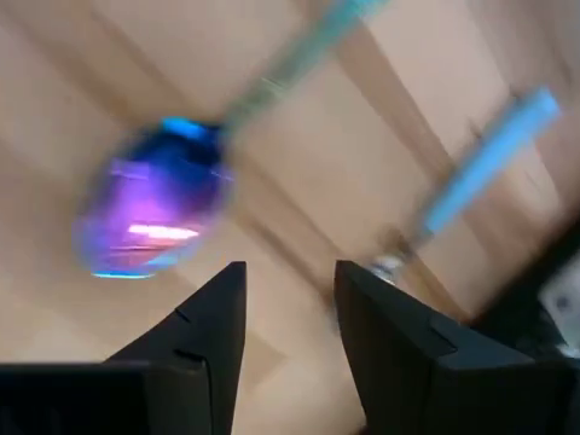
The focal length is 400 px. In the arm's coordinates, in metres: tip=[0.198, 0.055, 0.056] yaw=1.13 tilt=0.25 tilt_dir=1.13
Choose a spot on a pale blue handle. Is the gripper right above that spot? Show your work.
Pale blue handle: at (534, 112)
Spot straight below the gripper: (248, 202)
Gap right in the picture ≈ 0.154 m
Gap up in the picture ≈ 0.034 m
Picture right, in the arm's axes = (cos(yaw), sin(yaw)) = (cos(1.13), sin(1.13)) = (0.427, 0.904)
Picture up, in the arm's axes = (-sin(yaw), cos(yaw)) = (-0.904, 0.427)
Move = gap right × picture right + gap up × picture up = 0.154 × (0.427, 0.904) + 0.034 × (-0.904, 0.427) = (0.035, 0.154) m
New position = tip + move = (0.198, 0.055) + (0.035, 0.154) = (0.233, 0.209) m
Distance to move = √(0.035² + 0.154²) = 0.158 m
Lined up (within 0.02 m)? 0.158 ≥ 0.02, so no
